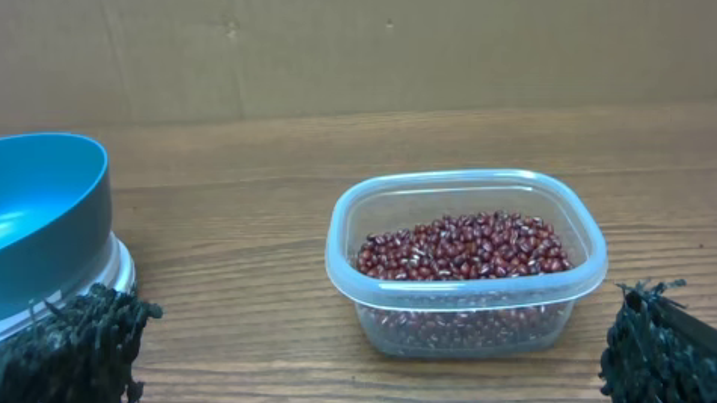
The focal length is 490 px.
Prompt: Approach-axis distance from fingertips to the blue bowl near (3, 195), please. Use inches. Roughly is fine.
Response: 9 in

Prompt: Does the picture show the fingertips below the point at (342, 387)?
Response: no

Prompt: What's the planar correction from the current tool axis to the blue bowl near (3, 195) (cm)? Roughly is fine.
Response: 29 cm left / 12 cm down

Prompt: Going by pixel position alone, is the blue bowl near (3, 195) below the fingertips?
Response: no

